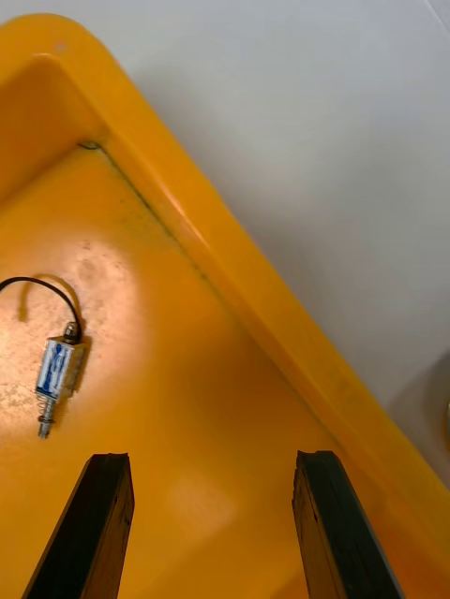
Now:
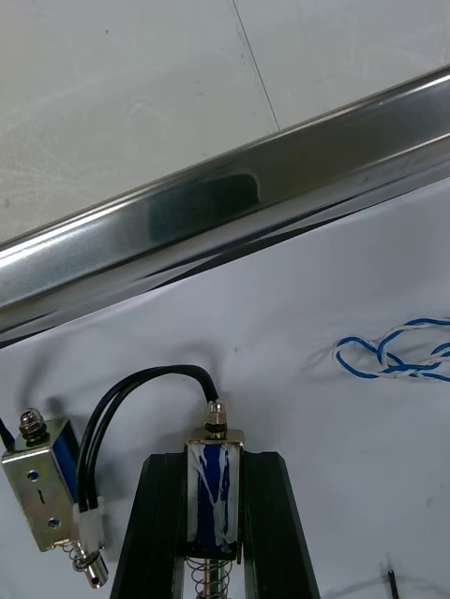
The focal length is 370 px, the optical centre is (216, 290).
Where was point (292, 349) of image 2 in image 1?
out of view
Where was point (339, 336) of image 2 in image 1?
out of view
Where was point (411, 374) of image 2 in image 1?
out of view
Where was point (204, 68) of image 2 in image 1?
out of view
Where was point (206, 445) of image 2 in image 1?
moved
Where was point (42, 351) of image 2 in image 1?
out of view
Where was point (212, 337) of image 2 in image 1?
out of view
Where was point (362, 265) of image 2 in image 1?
out of view
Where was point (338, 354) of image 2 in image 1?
out of view
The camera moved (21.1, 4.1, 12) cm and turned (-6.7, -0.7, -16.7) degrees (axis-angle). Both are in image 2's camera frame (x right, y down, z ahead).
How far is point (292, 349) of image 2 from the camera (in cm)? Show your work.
In image 1: out of view, so can't triangulate
Depth ≈ 10.7 cm
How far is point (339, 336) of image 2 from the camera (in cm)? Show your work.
In image 1: out of view, so can't triangulate
Depth ≈ 10.7 cm
